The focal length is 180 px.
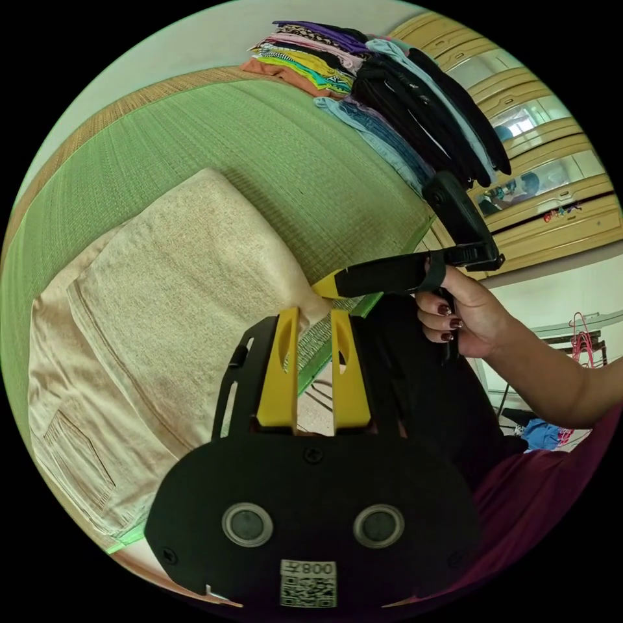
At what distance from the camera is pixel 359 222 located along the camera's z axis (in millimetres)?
419

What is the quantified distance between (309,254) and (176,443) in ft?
1.365

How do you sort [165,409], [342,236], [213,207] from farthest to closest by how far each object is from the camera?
1. [342,236]
2. [213,207]
3. [165,409]

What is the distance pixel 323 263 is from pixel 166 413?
0.388 metres

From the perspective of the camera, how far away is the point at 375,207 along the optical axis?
1.504 feet

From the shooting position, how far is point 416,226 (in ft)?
1.752

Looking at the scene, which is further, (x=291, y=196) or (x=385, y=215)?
(x=385, y=215)

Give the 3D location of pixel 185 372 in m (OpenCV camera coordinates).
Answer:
(-0.198, 0.081, 0.230)

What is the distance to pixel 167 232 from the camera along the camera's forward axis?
236mm

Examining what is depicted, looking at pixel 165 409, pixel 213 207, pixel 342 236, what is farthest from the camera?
pixel 342 236

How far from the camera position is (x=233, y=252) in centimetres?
28.1

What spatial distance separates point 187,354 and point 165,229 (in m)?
0.222

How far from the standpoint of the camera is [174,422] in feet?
0.681

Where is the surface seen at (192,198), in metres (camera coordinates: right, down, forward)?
(-0.235, -0.230, 0.256)

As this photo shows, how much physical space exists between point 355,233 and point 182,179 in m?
0.423

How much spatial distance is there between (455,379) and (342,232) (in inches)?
16.66

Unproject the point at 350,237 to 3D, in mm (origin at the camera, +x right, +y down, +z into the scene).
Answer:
(81, -188, 398)

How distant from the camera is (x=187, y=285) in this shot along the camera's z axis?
0.247 metres

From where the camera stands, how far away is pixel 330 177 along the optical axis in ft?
1.341

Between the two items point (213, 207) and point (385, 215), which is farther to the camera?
point (385, 215)

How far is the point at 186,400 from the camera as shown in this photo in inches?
8.80

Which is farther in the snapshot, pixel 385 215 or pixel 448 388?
pixel 385 215

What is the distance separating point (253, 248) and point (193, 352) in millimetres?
197
